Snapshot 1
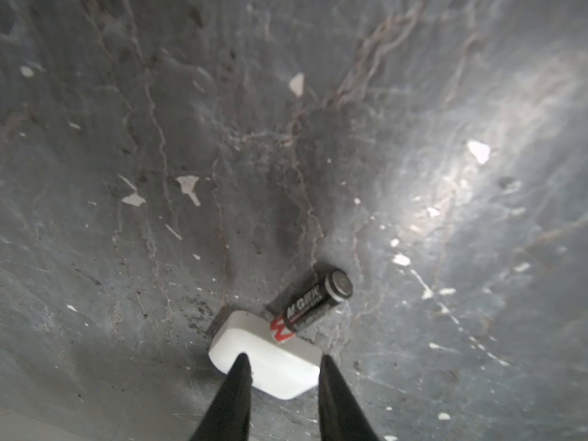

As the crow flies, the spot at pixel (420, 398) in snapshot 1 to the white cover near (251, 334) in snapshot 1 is 4 inches.
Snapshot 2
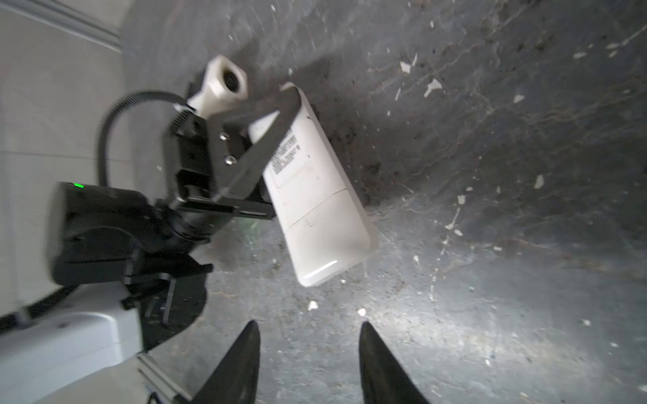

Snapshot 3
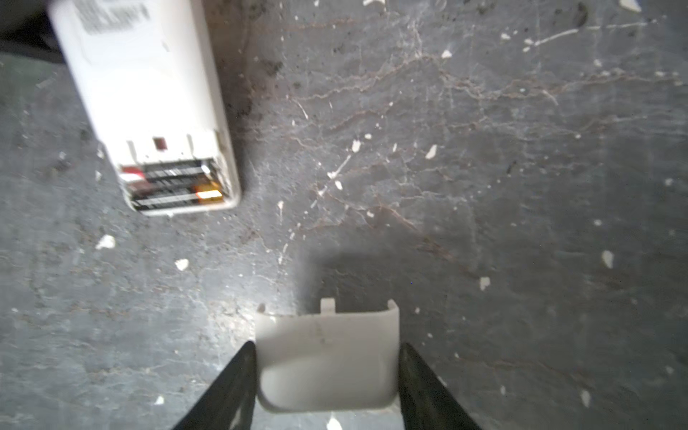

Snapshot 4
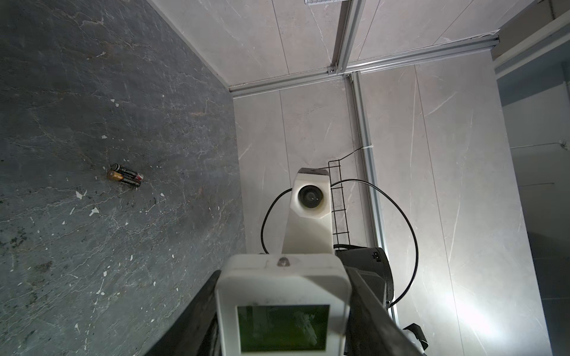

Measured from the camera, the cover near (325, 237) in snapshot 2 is 5 inches away.
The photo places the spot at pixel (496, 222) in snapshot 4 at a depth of 26 inches.
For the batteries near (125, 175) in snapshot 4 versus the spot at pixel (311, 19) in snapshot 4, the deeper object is the spot at pixel (311, 19) in snapshot 4.
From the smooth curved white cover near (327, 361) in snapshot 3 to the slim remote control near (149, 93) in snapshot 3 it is 5 inches.
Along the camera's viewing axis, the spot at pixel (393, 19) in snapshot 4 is 22 inches out.
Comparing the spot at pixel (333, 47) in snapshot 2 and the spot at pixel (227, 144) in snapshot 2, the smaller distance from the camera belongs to the spot at pixel (227, 144) in snapshot 2.
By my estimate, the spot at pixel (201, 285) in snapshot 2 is 9 inches from the camera.
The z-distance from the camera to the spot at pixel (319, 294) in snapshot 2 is 9 inches.
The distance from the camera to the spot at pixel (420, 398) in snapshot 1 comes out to 5 inches.
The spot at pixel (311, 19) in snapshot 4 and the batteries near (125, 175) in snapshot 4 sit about 21 inches from each other.
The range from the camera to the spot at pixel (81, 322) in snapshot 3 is 6 inches.
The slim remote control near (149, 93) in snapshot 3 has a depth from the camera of 4 inches.
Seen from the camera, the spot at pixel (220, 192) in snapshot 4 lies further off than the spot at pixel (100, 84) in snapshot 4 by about 12 inches.
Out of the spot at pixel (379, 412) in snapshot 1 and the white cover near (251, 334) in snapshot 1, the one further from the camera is the spot at pixel (379, 412) in snapshot 1.
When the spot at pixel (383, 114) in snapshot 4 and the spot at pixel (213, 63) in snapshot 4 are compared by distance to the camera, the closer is the spot at pixel (213, 63) in snapshot 4.
